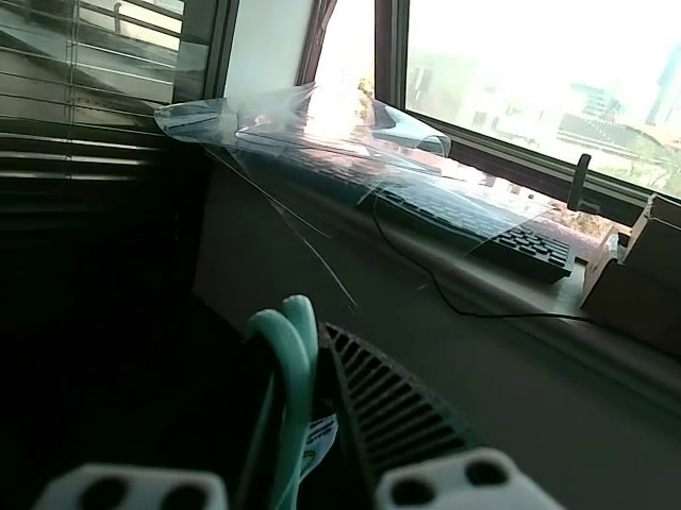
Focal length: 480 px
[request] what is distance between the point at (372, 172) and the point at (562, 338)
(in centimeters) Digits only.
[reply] 30.5
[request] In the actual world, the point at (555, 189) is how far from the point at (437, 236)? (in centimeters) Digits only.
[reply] 51.8
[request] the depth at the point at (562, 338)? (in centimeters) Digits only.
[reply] 41.4
